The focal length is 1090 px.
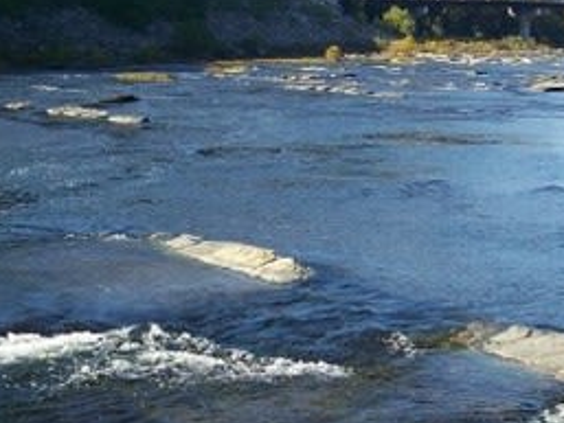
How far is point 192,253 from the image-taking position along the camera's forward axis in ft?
78.4

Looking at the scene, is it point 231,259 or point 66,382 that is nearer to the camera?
point 66,382

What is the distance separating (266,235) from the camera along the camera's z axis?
2654 centimetres

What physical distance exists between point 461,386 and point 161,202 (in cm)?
1688

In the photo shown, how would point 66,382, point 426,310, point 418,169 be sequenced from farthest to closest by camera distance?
point 418,169
point 426,310
point 66,382

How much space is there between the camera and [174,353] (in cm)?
1668

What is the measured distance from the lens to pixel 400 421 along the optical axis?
1392 cm

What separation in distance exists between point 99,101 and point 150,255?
38.8m

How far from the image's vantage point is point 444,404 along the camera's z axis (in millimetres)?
14594

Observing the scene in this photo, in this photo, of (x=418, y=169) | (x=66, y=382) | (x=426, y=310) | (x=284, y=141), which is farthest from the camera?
(x=284, y=141)

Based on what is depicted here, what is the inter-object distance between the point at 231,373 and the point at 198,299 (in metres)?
4.34

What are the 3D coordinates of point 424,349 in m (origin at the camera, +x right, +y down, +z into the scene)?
(2.26, 2.19, 17.31)

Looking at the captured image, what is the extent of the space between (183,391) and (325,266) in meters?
8.61

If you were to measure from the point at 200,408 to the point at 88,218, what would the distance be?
14991mm

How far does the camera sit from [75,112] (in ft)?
180

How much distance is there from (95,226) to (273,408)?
13983mm

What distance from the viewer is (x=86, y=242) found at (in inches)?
1000

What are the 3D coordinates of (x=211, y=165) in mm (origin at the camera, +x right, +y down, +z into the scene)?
(-2490, -1624, 38803)

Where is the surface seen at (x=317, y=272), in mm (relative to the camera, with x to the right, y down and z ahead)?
(721, 1269, 22517)

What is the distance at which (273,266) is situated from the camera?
22.3m

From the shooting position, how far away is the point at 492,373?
16.0 metres

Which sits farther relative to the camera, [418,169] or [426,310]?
[418,169]
